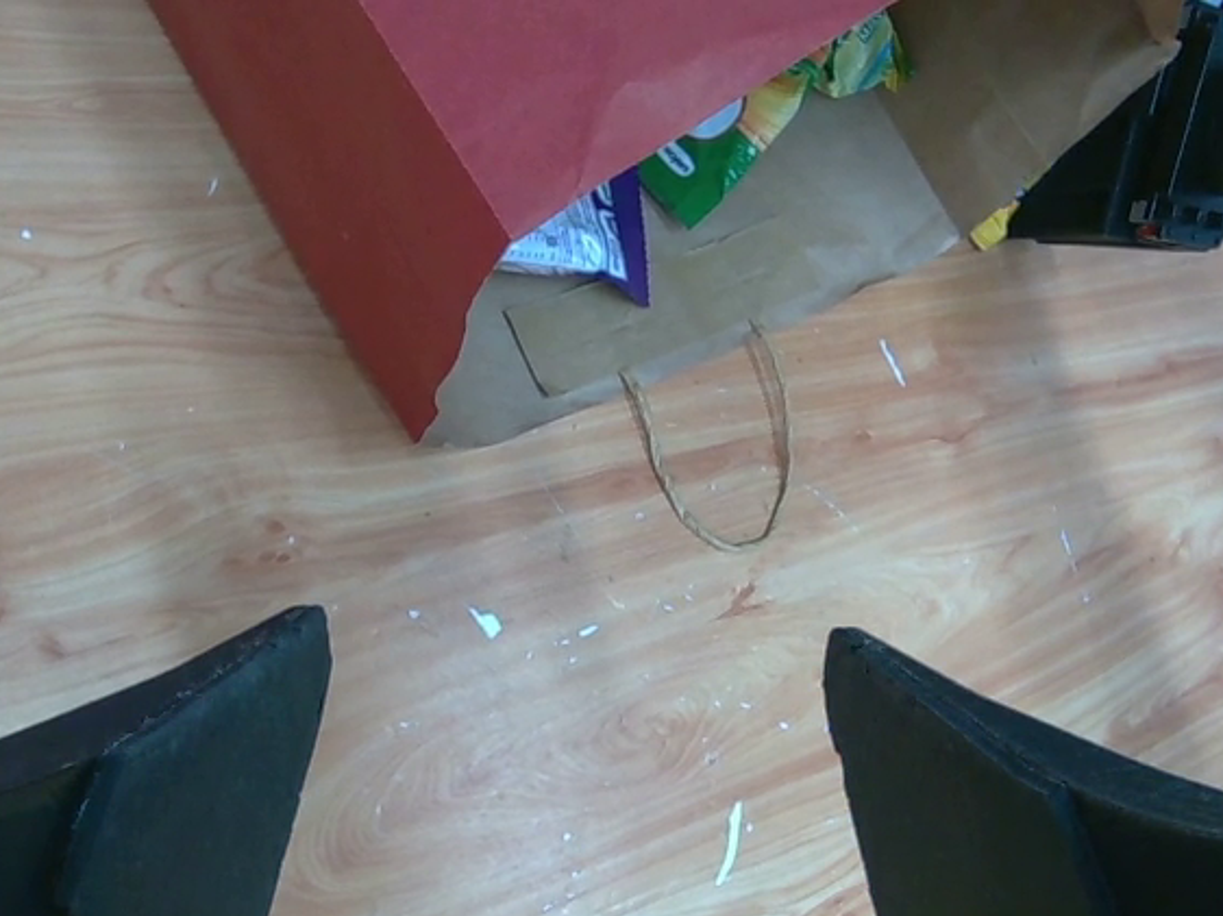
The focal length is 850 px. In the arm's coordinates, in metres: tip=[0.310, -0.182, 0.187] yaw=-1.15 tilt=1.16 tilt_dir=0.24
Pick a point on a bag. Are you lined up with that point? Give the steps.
Bag: at (455, 131)
Where the gripper would land if lowered vertically: (390, 687)
Offset right in the image: about -0.024 m (as if seen from straight overhead; perspective puts the point's pixel right of the landing spot)
Offset up in the image: about 0.108 m
Image right, in the arm's axes = (cos(yaw), sin(yaw)) = (cos(-1.15), sin(-1.15)) = (0.408, -0.913)
Image up, in the arm's axes = (-sin(yaw), cos(yaw)) = (0.913, 0.408)
Move = offset right * image right + offset up * image up = -0.024 * (0.408, -0.913) + 0.108 * (0.913, 0.408) = (0.089, 0.066) m
Goal = tip + move = (0.310, -0.182) + (0.089, 0.066) = (0.399, -0.116) m
Distance to move = sqrt(0.089^2 + 0.066^2) = 0.111 m
Lined up (within 0.02 m)? 0.111 >= 0.02, so no
